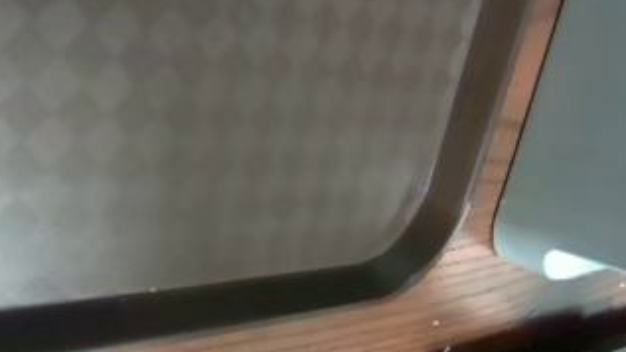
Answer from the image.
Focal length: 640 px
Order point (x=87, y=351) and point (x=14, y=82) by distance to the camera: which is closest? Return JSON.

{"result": "point (x=14, y=82)"}

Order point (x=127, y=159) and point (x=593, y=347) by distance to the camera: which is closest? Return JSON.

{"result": "point (x=127, y=159)"}

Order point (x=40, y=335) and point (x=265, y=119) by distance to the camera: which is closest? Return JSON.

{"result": "point (x=40, y=335)"}

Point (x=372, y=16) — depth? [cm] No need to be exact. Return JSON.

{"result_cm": 25}

